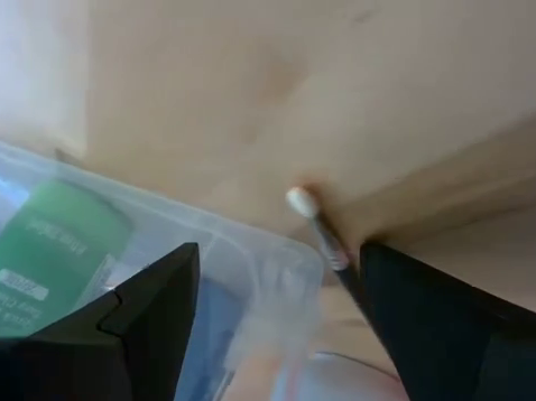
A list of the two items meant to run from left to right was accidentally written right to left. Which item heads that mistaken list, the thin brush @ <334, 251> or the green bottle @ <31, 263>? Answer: The thin brush
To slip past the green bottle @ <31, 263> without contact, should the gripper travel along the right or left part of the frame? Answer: Right
